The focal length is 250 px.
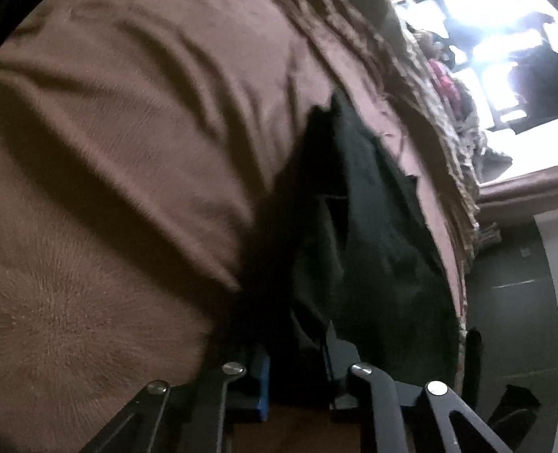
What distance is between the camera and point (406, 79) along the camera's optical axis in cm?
64.8

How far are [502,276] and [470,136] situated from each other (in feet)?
3.61

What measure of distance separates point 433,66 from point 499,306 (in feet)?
5.78

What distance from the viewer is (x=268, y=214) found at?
0.18m

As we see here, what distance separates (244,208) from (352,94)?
40.2cm

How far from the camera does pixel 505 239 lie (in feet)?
4.86

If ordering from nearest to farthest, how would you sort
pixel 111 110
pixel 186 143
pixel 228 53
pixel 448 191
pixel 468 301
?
pixel 111 110 → pixel 186 143 → pixel 228 53 → pixel 448 191 → pixel 468 301

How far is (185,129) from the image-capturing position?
0.479 ft

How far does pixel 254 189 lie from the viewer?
175mm

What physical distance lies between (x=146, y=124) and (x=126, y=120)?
1.3 cm

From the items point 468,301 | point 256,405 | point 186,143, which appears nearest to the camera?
point 256,405

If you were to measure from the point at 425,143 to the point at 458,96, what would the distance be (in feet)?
3.59

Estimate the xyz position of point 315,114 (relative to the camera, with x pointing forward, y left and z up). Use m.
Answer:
(0.263, -0.039, 0.128)

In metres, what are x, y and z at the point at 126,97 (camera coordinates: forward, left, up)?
(0.117, 0.093, 0.081)

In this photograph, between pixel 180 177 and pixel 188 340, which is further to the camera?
pixel 180 177

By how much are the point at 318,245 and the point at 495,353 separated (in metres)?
1.87

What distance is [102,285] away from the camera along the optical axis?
3.42 inches

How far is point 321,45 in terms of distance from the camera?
404 millimetres

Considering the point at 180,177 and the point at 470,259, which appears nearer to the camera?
the point at 180,177

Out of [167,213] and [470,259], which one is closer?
[167,213]

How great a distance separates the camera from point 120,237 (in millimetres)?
101

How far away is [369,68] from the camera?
571 millimetres

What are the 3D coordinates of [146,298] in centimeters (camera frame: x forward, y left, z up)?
(10.1, 6.2, -3.1)
